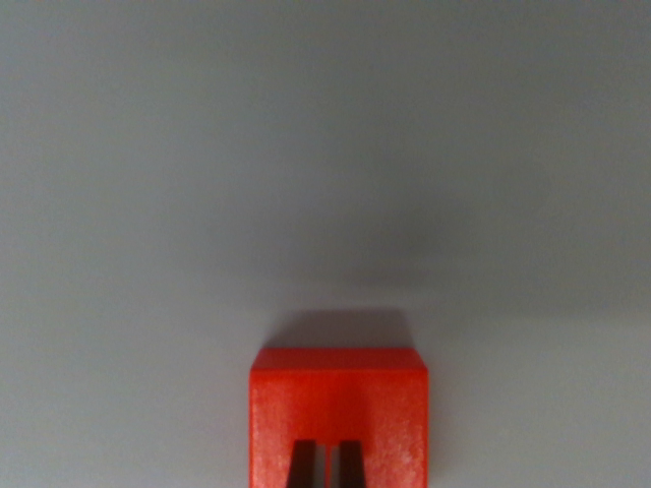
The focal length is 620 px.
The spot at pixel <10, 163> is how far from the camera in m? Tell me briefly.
Roughly 0.164 meters.
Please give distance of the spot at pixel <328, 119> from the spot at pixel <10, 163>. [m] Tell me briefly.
That's roughly 0.084 meters.
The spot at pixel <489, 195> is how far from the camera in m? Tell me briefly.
Depth: 0.166 meters.
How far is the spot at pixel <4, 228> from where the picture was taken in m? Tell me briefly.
0.165 meters, roughly.
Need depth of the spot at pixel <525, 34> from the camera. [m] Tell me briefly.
That's 0.163 meters.
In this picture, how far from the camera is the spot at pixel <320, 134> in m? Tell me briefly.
Estimated at 0.164 meters.
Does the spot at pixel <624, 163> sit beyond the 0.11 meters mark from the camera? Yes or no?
Yes.
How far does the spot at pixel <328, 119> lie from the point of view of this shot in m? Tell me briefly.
I'd estimate 0.164 meters.
